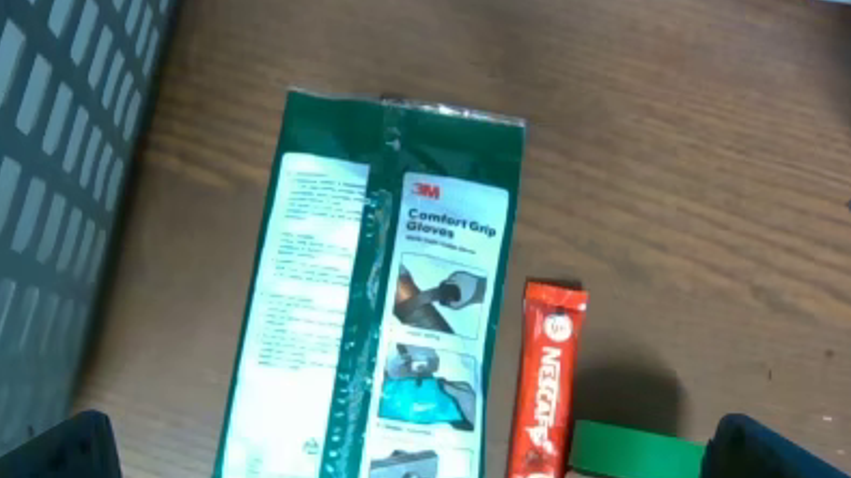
the red packet lateral offset: 82 mm right.
TCP to the red packet along tool axis: 246 mm.
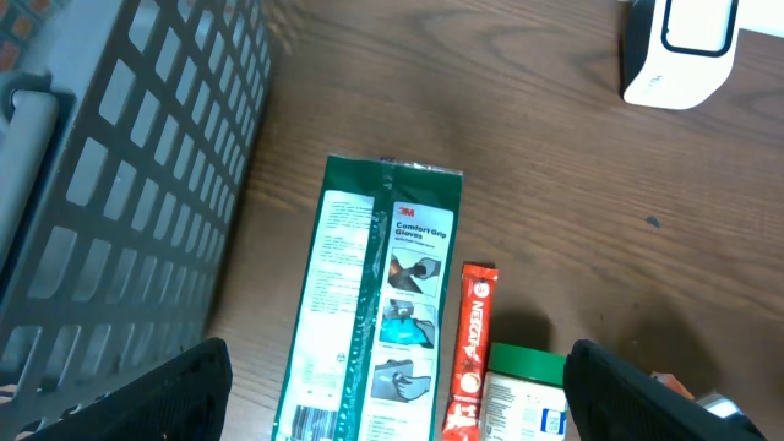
the red packet lateral offset: 83 mm right.
TCP to the red packet along tool axis: 249 mm.
